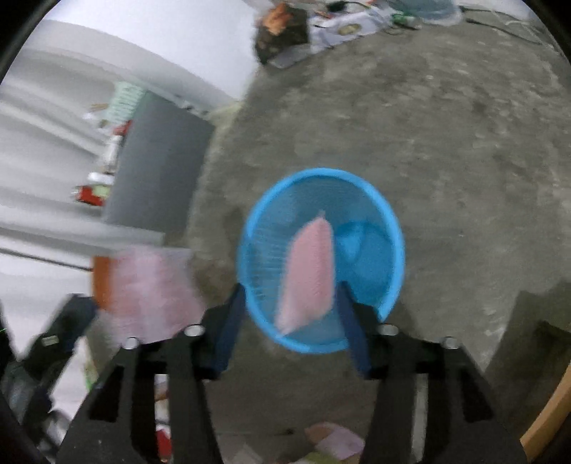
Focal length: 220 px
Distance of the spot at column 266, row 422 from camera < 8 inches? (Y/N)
N.
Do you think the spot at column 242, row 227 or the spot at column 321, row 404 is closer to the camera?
The spot at column 321, row 404.
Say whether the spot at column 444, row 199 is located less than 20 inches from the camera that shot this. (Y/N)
Y.
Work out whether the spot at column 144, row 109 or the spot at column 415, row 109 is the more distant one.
The spot at column 144, row 109.
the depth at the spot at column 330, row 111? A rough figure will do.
22 inches.
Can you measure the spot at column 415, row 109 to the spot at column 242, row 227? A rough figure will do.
24 inches.
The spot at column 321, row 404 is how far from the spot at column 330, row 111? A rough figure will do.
31 inches.
